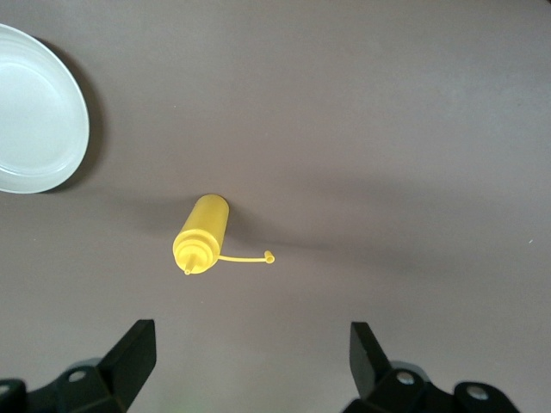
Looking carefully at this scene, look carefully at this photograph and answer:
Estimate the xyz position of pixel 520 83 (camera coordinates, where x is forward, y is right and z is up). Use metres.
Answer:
(0.427, 0.314, 0.162)

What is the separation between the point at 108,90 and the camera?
0.417 meters

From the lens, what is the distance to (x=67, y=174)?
426 mm

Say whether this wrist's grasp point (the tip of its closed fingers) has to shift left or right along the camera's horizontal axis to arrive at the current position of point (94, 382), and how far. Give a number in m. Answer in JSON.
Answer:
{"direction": "left", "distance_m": 0.047}

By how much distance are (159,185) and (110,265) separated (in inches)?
5.92

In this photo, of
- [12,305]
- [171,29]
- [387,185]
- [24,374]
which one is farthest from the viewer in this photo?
[24,374]

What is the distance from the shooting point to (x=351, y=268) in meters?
0.505

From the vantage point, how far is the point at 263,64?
0.411m

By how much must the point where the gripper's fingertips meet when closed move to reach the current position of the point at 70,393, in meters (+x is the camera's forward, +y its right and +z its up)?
(-0.066, -0.051, 0.004)

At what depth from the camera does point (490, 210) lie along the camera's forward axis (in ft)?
1.579

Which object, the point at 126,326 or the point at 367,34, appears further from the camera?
the point at 126,326

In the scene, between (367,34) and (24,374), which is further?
(24,374)

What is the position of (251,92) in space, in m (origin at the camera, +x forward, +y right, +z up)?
(0.421, -0.033, 0.146)

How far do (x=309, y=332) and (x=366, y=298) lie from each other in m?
0.108

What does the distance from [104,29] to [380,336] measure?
1.931 feet

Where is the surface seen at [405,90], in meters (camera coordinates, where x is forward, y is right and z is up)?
(0.426, 0.164, 0.151)

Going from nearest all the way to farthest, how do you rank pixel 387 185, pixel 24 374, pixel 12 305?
pixel 387 185, pixel 12 305, pixel 24 374

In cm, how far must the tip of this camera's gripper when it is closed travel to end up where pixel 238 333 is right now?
40.5

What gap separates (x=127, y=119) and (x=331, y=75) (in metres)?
0.266

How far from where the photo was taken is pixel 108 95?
0.419 m

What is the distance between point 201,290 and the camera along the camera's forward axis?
0.511 m

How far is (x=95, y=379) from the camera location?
10.7 cm

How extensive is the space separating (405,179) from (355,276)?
0.163m

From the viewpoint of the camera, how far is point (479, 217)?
0.484m

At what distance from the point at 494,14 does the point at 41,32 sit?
54.6cm

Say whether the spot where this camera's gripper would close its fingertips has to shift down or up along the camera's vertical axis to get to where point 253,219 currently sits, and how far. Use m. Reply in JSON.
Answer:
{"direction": "up", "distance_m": 0.043}

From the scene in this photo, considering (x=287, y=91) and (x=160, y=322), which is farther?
(x=160, y=322)
